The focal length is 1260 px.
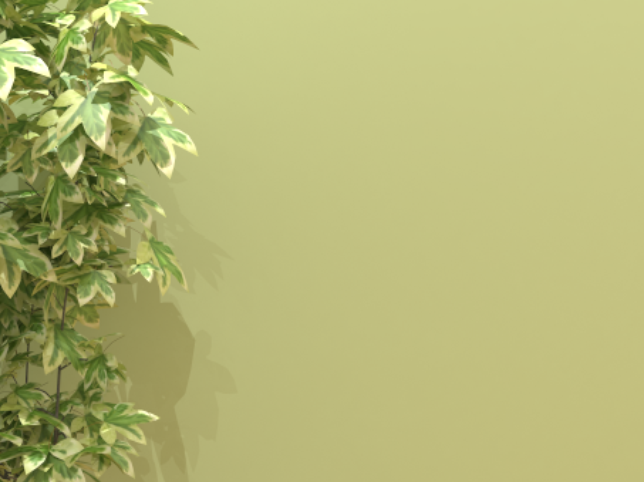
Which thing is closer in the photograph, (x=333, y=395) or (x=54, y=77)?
(x=54, y=77)

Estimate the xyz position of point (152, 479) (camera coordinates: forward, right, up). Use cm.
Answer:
(259, -35, -50)

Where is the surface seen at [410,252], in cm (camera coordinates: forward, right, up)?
(266, 18, -3)

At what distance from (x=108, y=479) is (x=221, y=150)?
716 millimetres

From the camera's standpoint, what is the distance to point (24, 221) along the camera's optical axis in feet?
7.05

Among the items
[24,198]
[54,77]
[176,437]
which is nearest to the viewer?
[54,77]

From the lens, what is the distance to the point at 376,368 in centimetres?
267

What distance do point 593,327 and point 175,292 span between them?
36.3 inches

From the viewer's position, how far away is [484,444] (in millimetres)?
2745

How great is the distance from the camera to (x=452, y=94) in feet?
8.71

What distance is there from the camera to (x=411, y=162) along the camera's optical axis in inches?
104

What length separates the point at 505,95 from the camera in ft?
8.79

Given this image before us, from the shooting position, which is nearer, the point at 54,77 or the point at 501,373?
the point at 54,77

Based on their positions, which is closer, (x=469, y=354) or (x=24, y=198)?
(x=24, y=198)

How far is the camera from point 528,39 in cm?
268

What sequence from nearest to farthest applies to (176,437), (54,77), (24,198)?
1. (54,77)
2. (24,198)
3. (176,437)

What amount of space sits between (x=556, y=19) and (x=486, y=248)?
19.5 inches

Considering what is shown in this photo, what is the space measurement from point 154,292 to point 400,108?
24.8 inches

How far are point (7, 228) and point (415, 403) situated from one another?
1.04m

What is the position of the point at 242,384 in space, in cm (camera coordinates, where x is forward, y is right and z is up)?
(261, -17, -30)

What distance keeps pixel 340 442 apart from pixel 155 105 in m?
0.80

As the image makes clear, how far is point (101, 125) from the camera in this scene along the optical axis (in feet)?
6.25

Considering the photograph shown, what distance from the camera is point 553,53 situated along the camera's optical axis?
2694mm
